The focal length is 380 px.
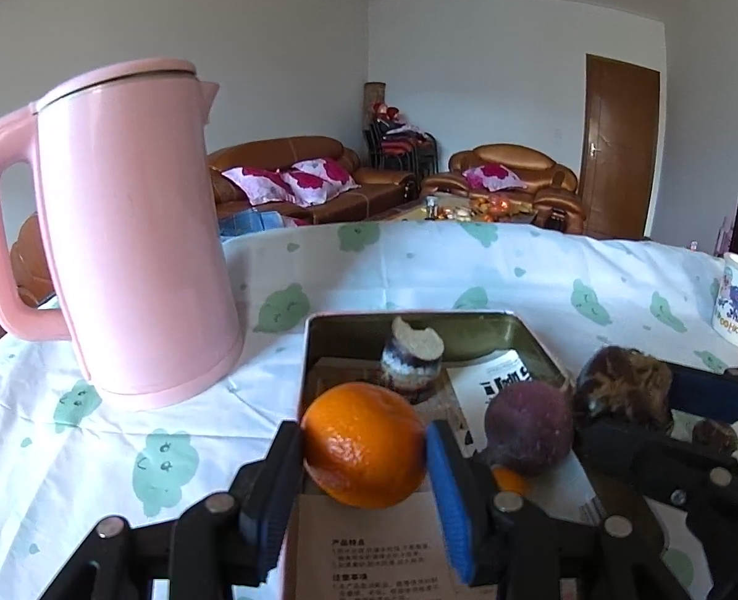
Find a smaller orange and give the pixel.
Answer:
[509,479]

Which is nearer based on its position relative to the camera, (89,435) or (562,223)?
(89,435)

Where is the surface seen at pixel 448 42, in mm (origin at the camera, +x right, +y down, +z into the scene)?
(926, -3043, 3604)

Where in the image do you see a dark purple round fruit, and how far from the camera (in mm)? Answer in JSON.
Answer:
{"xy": [527, 429], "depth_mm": 160}

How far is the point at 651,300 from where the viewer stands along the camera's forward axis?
14.58 inches

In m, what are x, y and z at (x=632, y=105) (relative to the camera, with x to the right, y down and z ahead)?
(2.878, -2.223, 2.996)

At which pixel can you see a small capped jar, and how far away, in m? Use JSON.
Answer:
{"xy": [410, 359], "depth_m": 0.226}

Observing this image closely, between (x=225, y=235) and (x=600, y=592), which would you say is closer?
(x=600, y=592)

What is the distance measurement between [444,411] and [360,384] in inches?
4.78

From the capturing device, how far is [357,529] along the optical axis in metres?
0.154

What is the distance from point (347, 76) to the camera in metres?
3.801

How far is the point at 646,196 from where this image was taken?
3.307 m

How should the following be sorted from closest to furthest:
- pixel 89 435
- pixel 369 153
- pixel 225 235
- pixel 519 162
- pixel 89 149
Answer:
pixel 89 149, pixel 89 435, pixel 225 235, pixel 519 162, pixel 369 153

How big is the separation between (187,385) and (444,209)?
201.8cm

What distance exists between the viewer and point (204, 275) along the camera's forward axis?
0.245 m

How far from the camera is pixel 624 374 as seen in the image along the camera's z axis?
10.3cm

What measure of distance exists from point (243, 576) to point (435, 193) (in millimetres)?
3557

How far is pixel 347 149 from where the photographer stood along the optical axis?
376.1 centimetres

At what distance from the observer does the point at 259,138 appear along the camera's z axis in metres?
2.939

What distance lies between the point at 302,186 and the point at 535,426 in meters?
2.606
